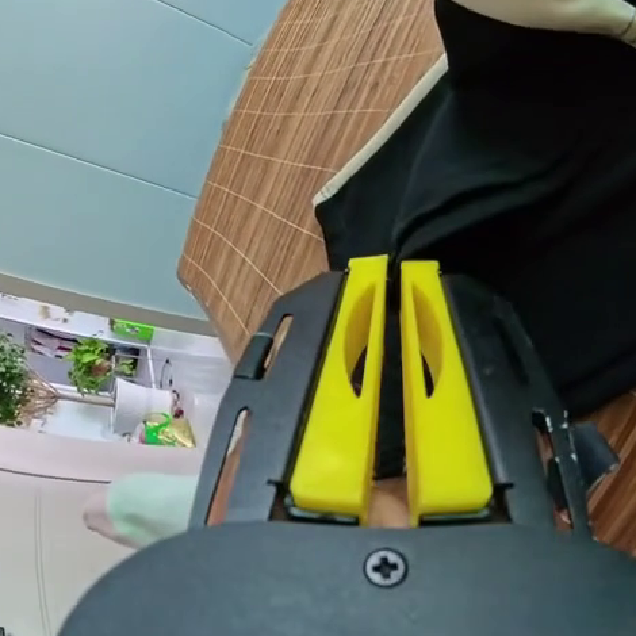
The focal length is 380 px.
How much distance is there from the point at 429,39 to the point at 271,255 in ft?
1.152

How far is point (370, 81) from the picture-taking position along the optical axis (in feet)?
1.375

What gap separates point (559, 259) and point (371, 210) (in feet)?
0.640

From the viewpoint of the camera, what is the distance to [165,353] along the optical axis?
386.3 cm

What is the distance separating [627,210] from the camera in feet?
0.508

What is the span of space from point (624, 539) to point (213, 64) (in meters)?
1.731

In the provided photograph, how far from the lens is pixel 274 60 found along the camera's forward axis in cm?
67.0

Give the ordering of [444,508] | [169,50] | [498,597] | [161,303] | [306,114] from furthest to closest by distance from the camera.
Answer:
1. [161,303]
2. [169,50]
3. [306,114]
4. [444,508]
5. [498,597]

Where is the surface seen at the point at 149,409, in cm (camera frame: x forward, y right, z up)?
(284.9, -131.9, -72.0)

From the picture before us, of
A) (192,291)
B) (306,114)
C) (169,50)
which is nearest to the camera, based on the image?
(306,114)

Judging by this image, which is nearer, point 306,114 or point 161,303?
point 306,114

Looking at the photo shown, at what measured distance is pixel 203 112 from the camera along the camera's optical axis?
139.4cm

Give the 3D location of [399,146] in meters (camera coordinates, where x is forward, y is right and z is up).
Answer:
(0.322, 0.072, 0.157)

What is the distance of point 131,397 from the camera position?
280.3 centimetres

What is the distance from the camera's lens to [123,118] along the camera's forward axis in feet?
4.139

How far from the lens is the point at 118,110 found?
1237 mm

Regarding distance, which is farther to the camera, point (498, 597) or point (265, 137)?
point (265, 137)

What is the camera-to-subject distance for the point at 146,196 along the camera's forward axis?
145.1cm

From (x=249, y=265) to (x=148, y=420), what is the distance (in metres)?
2.635

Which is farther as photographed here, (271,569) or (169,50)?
(169,50)

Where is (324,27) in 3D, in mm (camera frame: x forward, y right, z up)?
(556, -10, 508)

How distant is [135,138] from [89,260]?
1.693 feet

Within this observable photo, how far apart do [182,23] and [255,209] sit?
3.840 ft
